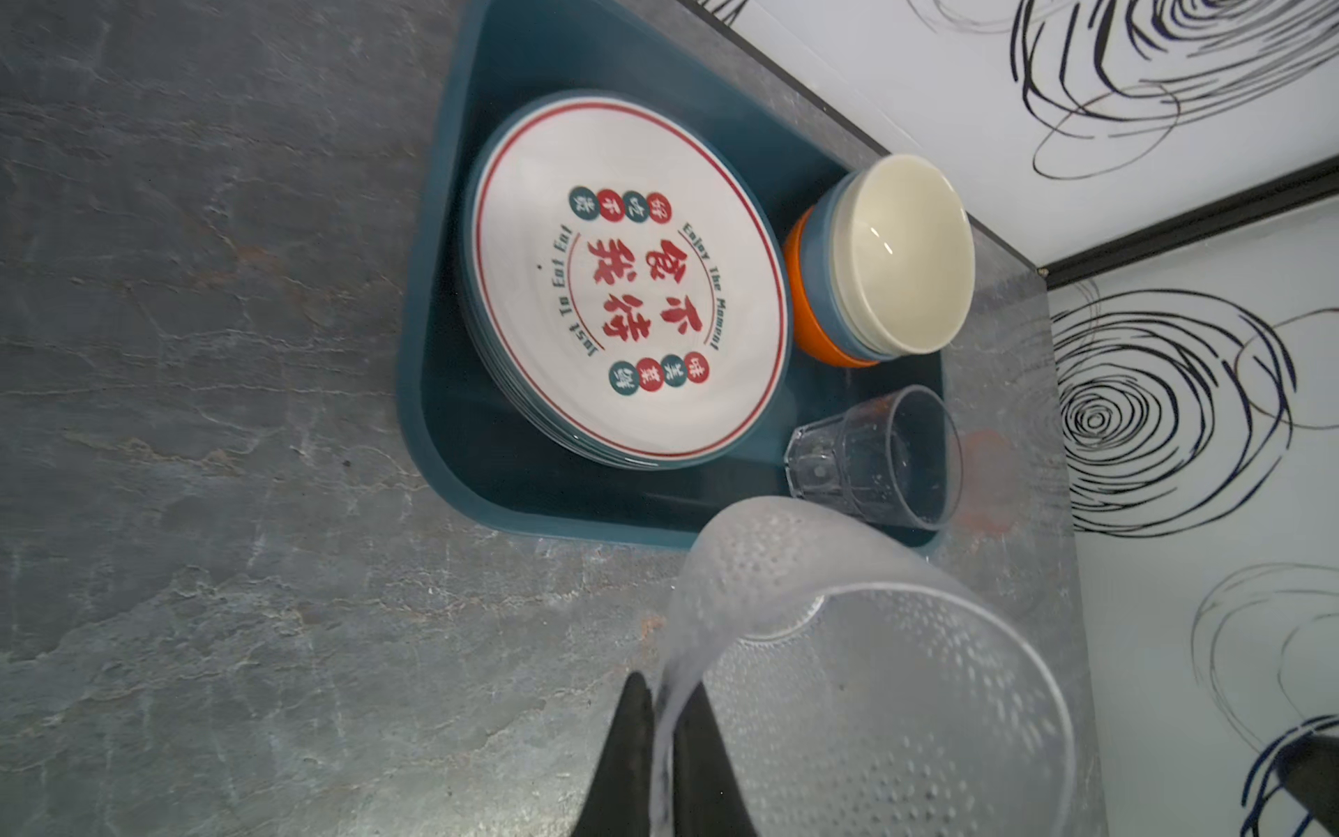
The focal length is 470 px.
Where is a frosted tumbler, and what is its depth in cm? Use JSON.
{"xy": [876, 460], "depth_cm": 28.2}
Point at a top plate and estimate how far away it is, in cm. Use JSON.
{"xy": [630, 298], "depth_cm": 26.8}
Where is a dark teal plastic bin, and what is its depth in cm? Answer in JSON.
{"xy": [537, 47], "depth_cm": 23.8}
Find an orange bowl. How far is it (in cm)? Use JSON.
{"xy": [811, 338], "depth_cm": 31.7}
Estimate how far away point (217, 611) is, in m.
0.183
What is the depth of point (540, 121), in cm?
24.2
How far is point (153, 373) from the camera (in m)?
0.183
